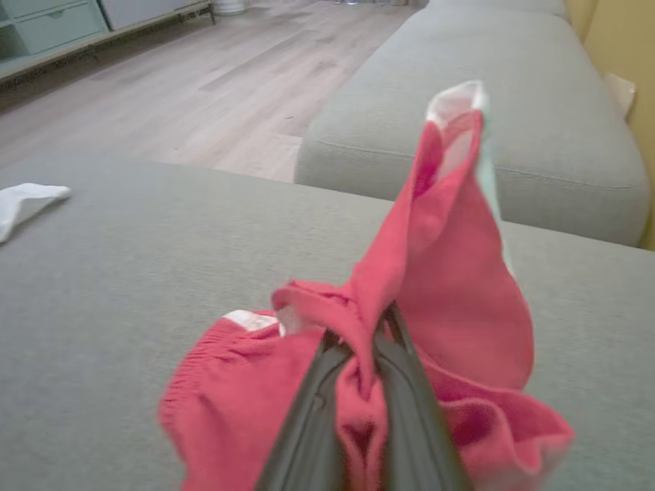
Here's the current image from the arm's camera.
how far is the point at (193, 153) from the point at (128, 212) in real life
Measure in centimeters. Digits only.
99.3
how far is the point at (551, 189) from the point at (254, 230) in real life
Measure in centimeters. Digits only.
40.5
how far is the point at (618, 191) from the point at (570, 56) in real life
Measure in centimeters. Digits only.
52.1
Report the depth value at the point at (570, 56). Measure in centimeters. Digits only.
75.7
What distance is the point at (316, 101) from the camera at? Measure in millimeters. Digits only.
1557
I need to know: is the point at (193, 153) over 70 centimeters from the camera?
yes
